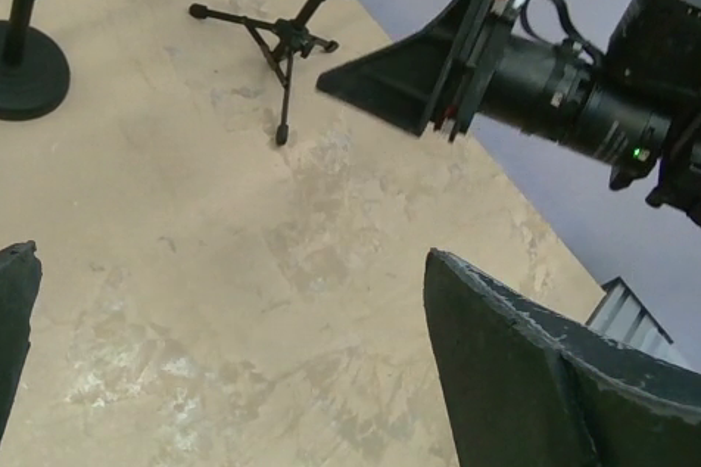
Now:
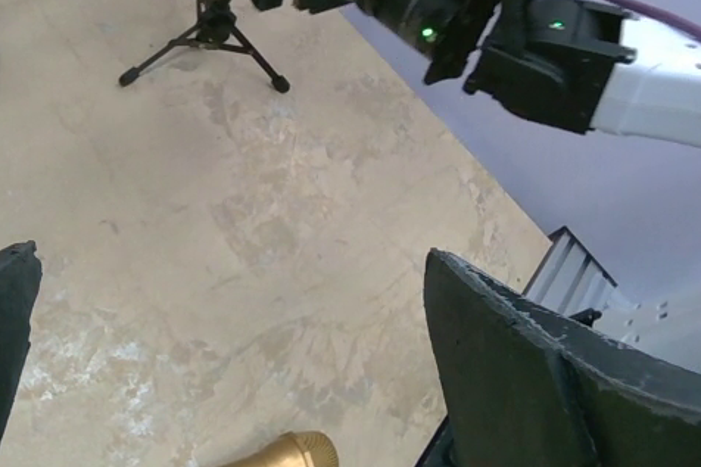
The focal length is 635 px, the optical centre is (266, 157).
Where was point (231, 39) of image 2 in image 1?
[294, 69]
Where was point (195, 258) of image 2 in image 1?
[247, 280]
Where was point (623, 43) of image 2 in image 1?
moved
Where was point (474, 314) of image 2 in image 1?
on the gripper
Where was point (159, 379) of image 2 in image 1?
[207, 396]
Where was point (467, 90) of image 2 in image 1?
moved
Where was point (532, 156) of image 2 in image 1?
[588, 203]
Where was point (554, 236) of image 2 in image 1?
[608, 286]
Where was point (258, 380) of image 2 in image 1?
[302, 407]
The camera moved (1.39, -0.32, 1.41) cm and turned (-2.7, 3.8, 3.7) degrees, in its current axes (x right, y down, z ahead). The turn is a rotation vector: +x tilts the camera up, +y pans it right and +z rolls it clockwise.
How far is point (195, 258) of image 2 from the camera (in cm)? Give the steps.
Same point in image 1: (247, 280)
Lens distortion: small
With the camera's turn undone = (247, 280) rotated by (2.7, -3.8, -3.7) degrees = (212, 252)
Parallax in x = 212 - 195 = 17 px
Pixels from centre = 212 - 266 = -54 px
Depth = (focal length * move right - pixels from centre * move ahead) / parallax = (635 * 1.39 - (-54) * 1.41) / 17 = (882.65 - (-76.14)) / 17 = 958.79 / 17 = 56.4 cm
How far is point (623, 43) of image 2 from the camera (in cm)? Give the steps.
Same point in image 1: it moved, so can't triangulate
Depth by eye ≈ 36.1 cm
